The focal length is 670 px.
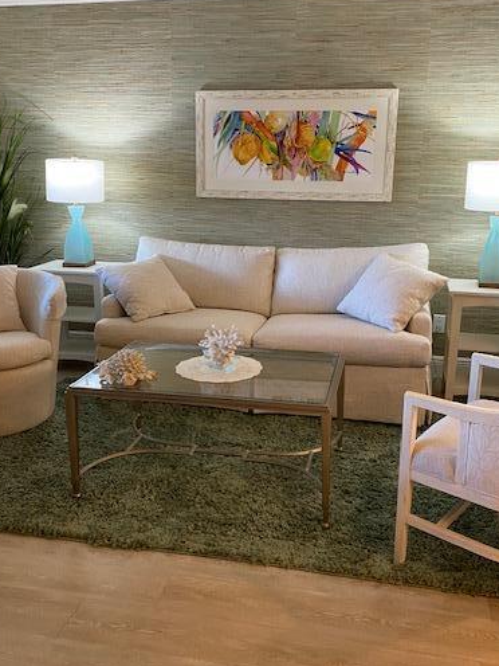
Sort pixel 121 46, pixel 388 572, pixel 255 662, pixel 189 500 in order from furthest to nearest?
pixel 121 46 → pixel 189 500 → pixel 388 572 → pixel 255 662

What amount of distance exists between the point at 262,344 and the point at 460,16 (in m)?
2.29

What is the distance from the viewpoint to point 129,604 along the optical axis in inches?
86.9

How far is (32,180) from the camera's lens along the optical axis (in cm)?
480

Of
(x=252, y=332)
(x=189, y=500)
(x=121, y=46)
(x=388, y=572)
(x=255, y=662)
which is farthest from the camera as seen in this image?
(x=121, y=46)

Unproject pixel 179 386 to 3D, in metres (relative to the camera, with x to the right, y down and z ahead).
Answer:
(-0.29, 0.22, 2.76)

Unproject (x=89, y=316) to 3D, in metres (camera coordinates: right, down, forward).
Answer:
(-1.08, -0.11, 4.49)

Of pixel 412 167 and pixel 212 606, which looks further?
pixel 412 167

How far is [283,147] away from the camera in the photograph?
4317mm

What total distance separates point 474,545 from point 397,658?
1.55 feet

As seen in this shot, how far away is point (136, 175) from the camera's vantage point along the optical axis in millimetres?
4596

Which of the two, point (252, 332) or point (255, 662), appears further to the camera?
point (252, 332)

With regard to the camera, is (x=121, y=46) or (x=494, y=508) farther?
(x=121, y=46)

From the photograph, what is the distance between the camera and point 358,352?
11.5 feet

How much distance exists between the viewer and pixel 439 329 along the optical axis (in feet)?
14.2

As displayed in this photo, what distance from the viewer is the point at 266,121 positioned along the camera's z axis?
430 cm

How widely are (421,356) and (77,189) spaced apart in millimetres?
2361

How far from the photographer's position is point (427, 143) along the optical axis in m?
4.16

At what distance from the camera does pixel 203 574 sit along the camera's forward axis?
236 cm

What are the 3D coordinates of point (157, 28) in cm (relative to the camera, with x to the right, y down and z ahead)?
(-61, -201, 435)

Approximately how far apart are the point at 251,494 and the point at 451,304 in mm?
1698

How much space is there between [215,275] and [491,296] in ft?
5.35

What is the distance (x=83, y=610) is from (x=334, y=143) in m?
3.14
